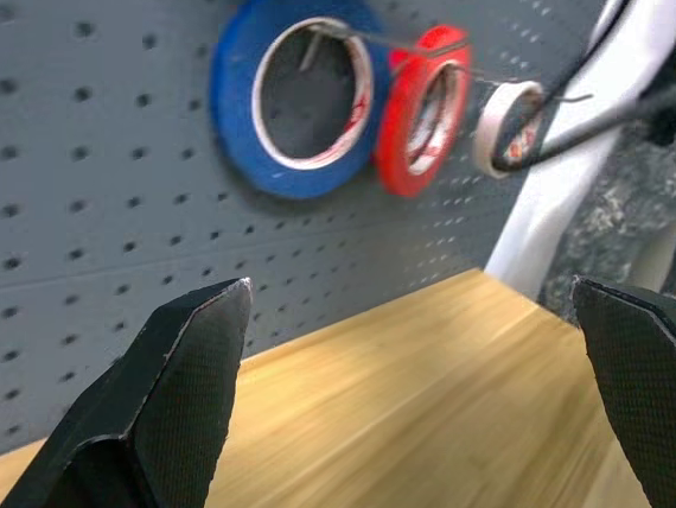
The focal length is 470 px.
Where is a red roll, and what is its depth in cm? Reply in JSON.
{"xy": [402, 169], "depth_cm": 32.2}
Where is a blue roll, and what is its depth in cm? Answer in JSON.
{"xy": [292, 1], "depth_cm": 22.1}
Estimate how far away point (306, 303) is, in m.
0.381
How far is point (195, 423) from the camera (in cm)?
7.3
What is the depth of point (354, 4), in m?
0.249
